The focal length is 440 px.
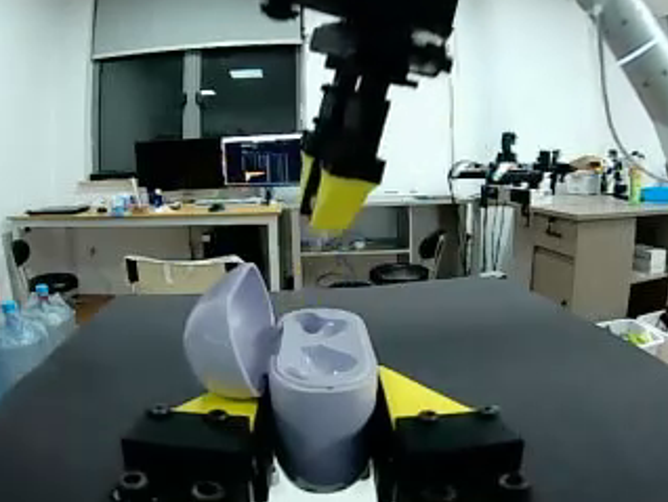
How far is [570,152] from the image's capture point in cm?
277.3

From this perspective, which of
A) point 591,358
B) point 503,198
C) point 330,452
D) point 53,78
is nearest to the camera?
point 330,452

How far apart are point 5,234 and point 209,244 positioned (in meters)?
1.313

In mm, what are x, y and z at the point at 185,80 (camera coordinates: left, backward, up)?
(1036, -2803, 1173)

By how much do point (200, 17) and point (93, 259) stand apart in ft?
6.115

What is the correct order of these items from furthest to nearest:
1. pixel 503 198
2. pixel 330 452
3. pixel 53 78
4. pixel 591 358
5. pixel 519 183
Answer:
pixel 53 78 > pixel 503 198 > pixel 519 183 > pixel 591 358 > pixel 330 452

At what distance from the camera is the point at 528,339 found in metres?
0.480

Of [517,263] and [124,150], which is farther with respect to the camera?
[124,150]

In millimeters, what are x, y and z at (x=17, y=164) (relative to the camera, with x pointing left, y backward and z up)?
(2007, -2250, 494)

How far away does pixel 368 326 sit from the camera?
0.564m

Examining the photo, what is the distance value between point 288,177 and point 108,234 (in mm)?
1332

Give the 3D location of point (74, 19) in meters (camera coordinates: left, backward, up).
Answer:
(1.940, -2.547, 1.674)

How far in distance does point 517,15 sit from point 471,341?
2968mm

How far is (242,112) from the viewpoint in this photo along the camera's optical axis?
2.881 meters

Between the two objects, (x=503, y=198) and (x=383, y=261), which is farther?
(x=383, y=261)

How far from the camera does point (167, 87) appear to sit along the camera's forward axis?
280.4 centimetres

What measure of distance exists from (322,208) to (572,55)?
10.853 feet

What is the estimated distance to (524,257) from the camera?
6.925 feet

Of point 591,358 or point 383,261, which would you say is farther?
point 383,261

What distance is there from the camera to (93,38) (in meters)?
2.607

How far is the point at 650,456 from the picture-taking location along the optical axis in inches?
9.43

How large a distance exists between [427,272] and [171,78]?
7.119 ft

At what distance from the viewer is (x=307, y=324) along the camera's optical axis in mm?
119
